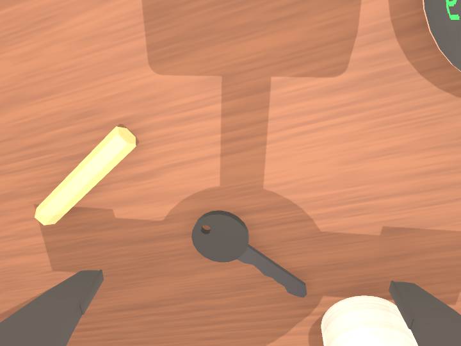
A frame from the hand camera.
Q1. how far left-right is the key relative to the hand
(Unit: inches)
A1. Left: 0.1 inches

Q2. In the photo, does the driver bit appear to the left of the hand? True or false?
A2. True

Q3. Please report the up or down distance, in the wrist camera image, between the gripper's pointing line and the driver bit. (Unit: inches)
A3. Up: 1.1 inches

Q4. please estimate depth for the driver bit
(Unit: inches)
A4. 4.5 inches

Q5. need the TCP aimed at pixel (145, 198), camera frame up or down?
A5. Up

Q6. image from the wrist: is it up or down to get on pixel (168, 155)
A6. Up

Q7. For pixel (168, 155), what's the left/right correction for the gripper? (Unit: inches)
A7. Left: 1.1 inches

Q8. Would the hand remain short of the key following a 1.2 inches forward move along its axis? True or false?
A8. False

